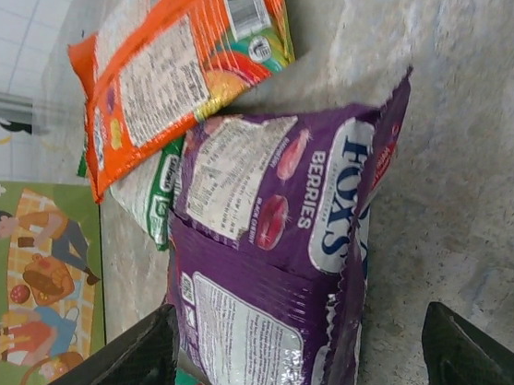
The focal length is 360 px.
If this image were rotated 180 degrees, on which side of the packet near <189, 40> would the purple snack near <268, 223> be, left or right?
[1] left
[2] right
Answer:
[1] left
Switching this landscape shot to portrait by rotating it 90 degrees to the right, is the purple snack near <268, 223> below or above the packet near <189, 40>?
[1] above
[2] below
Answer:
[2] below
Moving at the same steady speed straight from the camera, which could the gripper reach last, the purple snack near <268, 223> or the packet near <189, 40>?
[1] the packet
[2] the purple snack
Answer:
[1] the packet
